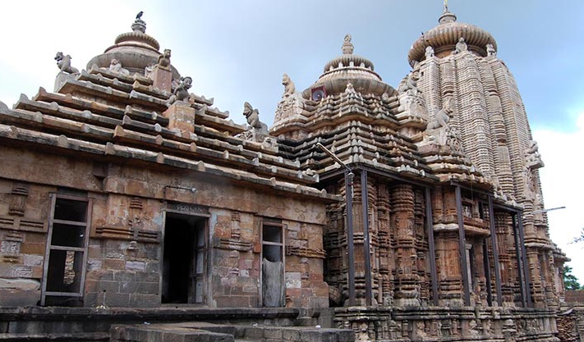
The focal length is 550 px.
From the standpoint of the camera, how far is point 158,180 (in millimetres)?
11603

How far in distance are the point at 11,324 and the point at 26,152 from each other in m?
3.13

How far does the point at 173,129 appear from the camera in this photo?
13.3 m

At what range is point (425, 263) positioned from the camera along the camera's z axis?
18.6m

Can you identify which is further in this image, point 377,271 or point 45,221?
point 377,271

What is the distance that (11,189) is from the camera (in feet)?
32.6

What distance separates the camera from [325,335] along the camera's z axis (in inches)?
350

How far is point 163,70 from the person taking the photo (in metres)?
15.0

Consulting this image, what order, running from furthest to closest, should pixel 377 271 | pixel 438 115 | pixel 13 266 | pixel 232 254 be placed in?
pixel 438 115 → pixel 377 271 → pixel 232 254 → pixel 13 266

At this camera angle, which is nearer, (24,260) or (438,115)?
(24,260)

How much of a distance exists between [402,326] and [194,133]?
7.73m

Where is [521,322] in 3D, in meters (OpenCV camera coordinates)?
(8.20, 5.42, 19.66)

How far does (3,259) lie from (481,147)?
2834 cm

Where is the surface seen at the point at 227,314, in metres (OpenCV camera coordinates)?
(-1.34, 2.98, 11.40)

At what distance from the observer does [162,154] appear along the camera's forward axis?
11.6 metres

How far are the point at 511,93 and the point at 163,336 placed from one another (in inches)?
1315

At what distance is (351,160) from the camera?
1635cm

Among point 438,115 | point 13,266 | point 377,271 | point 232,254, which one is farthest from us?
point 438,115

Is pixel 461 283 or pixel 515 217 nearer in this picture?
pixel 461 283

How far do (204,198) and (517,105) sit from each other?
29637mm

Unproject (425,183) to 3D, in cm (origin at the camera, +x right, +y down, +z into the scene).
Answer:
(449, 41, 1849)

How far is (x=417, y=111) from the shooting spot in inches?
826

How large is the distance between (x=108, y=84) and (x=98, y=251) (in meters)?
4.98
